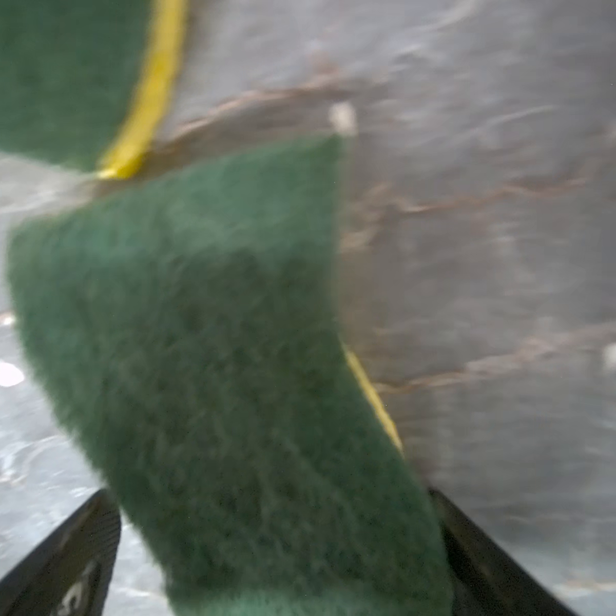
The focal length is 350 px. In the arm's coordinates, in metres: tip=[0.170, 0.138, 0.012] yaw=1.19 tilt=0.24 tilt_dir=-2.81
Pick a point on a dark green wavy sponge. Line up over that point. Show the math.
Dark green wavy sponge: pixel (17, 75)
Where the gripper would land: (268, 487)
Offset right in the image ~ -0.038 m
Offset up in the image ~ 0.093 m
Image right, in the arm's axes = (cos(yaw), sin(yaw)) = (cos(1.19), sin(1.19)) = (0.372, 0.928)
Image up, in the arm's axes = (-sin(yaw), cos(yaw)) = (-0.928, 0.372)
Move = offset right * image right + offset up * image up = -0.038 * (0.372, 0.928) + 0.093 * (-0.928, 0.372) = (-0.100, -0.001) m
New position = tip + move = (0.170, 0.138) + (-0.100, -0.001) = (0.070, 0.137) m
Distance to move = sqrt((-0.100)**2 + (-0.001)**2) = 0.100 m
Lined up before the move (within 0.02 m)? 0.100 >= 0.02, so no
